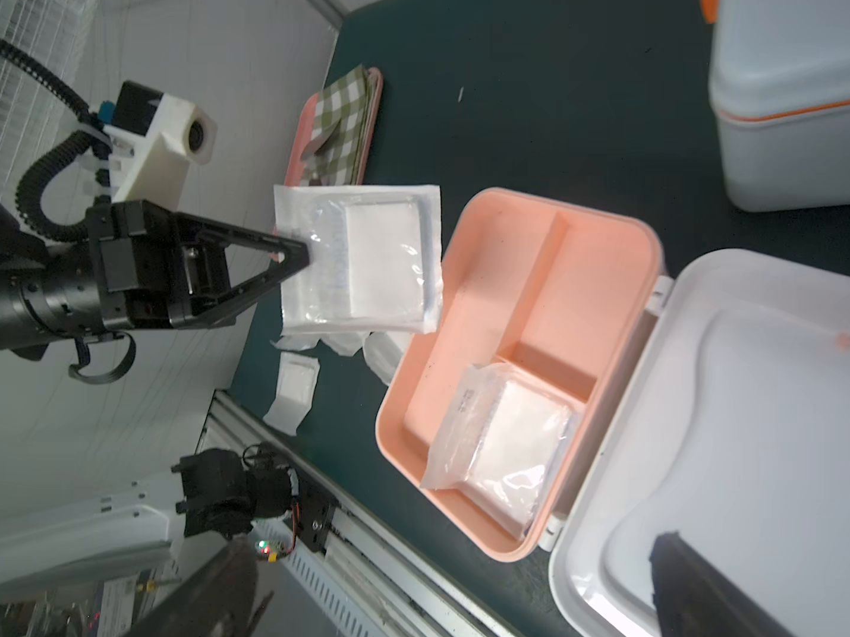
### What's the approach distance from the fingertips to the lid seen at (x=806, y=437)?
Roughly 102 mm ahead of the tips.

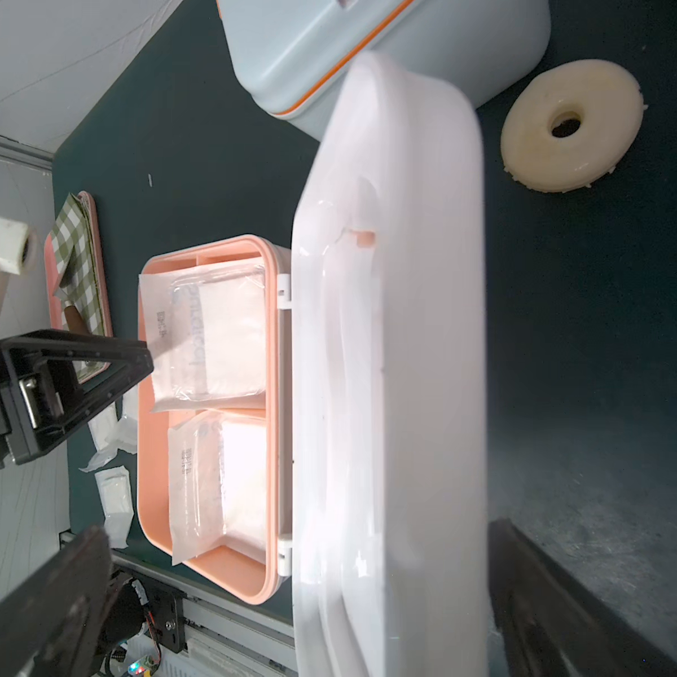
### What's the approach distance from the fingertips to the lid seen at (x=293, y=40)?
Roughly 174 mm ahead of the tips.

